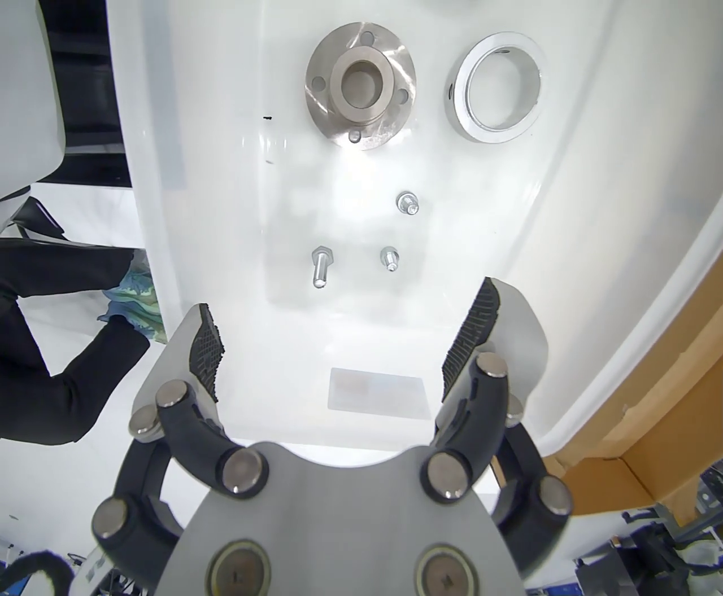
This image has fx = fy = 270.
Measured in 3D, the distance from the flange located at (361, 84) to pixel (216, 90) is 7.9cm.
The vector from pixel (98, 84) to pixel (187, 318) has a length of 60.1cm.
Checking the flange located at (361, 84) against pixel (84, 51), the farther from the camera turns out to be pixel (84, 51).
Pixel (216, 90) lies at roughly 14.0cm from the camera.
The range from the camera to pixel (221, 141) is 15.4cm.
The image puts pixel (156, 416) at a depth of 7.5cm.
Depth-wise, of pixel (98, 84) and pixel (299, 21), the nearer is pixel (299, 21).
